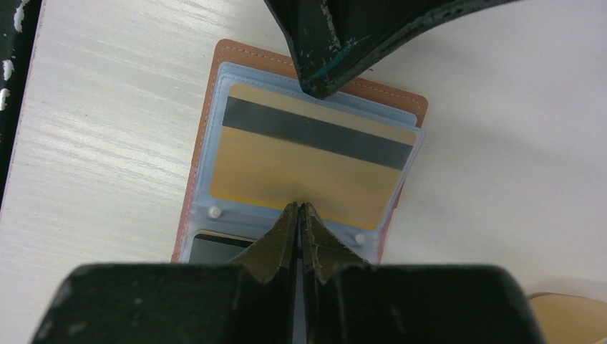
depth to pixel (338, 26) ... 90 millimetres
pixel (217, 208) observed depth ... 142 millimetres
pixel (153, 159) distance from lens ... 140 millimetres
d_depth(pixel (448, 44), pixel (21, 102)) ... 28 millimetres
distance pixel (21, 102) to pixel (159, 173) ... 61 millimetres
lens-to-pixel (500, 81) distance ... 164 millimetres
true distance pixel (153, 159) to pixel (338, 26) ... 100 millimetres
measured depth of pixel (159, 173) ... 142 millimetres
